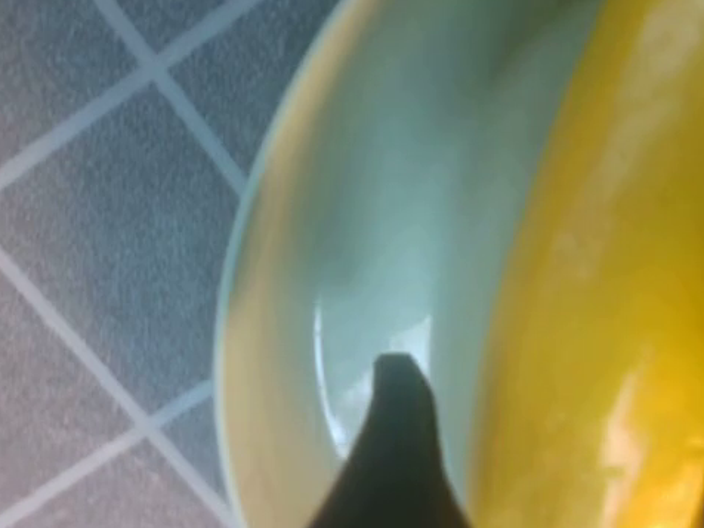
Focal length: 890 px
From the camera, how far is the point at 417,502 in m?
0.080 m.
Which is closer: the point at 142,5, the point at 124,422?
The point at 142,5.
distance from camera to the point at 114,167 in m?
0.136 m.
